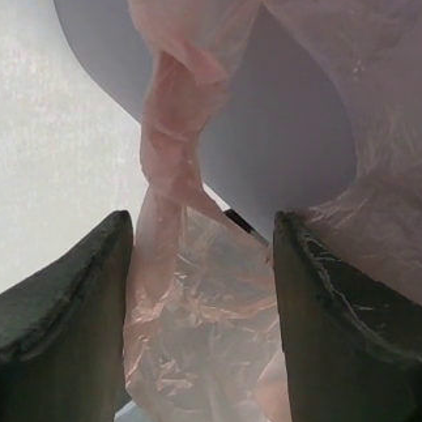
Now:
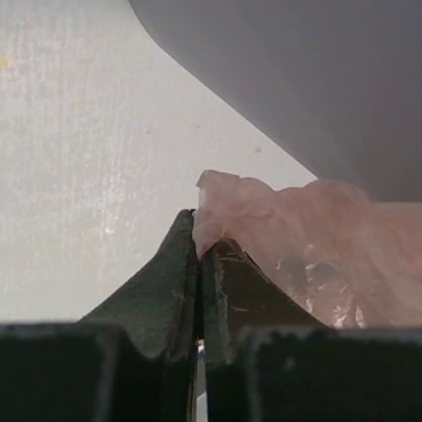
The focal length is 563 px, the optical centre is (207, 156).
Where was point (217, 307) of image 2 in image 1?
on the gripper
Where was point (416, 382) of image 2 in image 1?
on the gripper
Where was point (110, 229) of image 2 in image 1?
[122, 159]
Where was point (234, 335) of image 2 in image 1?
on the gripper
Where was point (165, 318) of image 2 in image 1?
on the gripper
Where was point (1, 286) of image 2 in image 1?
[26, 202]
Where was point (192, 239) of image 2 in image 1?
on the gripper
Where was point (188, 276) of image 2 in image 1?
on the gripper
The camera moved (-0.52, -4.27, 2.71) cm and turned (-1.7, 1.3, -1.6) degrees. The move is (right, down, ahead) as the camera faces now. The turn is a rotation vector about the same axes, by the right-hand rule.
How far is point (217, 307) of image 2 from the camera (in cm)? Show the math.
Match in image 1: it moves with the camera, so can't triangulate
Depth ≈ 8.6 cm
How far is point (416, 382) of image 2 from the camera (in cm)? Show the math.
Match in image 1: it moves with the camera, so can't triangulate
Depth ≈ 3.1 cm
